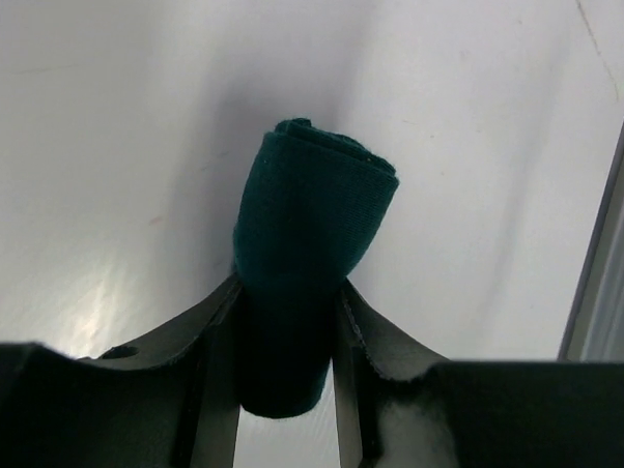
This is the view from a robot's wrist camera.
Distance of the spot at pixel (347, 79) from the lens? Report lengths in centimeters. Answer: 19.1 cm
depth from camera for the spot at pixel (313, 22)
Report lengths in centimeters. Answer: 18.5 cm
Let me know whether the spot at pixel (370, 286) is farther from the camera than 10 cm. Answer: yes
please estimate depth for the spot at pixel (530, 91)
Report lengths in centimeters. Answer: 22.5 cm
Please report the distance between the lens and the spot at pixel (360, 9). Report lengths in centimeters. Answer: 19.1 cm
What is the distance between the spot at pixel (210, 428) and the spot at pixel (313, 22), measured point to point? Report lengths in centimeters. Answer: 17.1 cm
